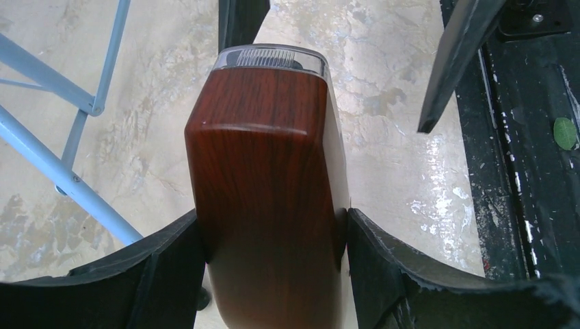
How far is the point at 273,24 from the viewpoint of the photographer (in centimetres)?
38.2

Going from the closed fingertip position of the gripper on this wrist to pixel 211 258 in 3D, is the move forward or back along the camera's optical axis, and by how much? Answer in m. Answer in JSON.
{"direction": "back", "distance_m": 0.037}

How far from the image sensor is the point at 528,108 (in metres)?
0.29

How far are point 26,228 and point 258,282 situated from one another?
0.38m

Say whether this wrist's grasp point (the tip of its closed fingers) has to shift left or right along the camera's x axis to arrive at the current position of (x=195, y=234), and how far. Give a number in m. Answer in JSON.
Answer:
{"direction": "left", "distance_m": 0.031}

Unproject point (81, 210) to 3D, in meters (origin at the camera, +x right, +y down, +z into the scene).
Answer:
(-0.246, 0.052, 0.338)

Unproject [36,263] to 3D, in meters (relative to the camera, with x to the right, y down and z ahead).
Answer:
(-0.285, 0.108, 0.324)

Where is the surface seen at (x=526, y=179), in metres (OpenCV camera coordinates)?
(0.218, 0.012, 0.273)

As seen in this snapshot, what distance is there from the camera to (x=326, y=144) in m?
0.09

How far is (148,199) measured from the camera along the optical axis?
0.33 m

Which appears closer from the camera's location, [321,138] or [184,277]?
[321,138]

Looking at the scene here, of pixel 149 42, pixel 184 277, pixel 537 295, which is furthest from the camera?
pixel 149 42

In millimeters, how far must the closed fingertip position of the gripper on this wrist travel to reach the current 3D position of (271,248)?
51

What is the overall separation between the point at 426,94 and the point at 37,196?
0.44 m

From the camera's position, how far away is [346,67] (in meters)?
0.34

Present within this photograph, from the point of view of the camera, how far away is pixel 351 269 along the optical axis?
126 mm

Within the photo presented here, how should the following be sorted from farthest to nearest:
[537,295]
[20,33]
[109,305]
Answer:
[20,33]
[109,305]
[537,295]

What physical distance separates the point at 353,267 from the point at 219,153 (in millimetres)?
74

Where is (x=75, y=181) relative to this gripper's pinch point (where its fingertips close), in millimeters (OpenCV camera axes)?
(-150, -13, 62)

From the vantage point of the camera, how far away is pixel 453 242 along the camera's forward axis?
0.27 m

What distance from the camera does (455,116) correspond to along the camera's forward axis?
30.6cm

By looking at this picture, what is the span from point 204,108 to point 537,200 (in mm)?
312

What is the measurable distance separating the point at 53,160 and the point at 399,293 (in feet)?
0.77

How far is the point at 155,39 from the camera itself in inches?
16.01

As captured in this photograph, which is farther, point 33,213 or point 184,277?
point 33,213

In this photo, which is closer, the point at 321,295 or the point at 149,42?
the point at 321,295

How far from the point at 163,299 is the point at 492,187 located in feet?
0.99
